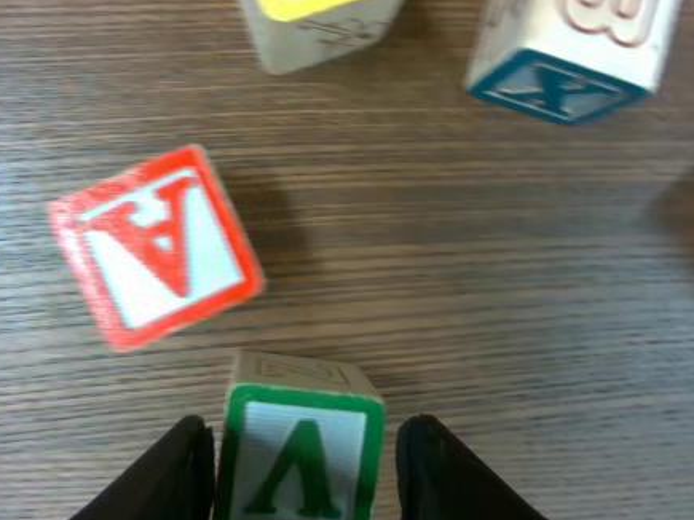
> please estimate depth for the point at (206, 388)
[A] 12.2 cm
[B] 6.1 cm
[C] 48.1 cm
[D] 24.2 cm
[A] 12.2 cm
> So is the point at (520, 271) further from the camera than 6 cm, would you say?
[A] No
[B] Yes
[B] Yes
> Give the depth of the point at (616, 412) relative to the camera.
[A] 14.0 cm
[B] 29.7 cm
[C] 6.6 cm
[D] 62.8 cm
[A] 14.0 cm
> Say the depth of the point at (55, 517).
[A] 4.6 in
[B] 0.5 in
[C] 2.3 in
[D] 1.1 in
[A] 4.6 in
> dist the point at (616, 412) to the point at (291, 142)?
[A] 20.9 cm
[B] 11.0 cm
[B] 11.0 cm
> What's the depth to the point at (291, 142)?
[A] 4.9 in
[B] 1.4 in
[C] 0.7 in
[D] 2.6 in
[A] 4.9 in
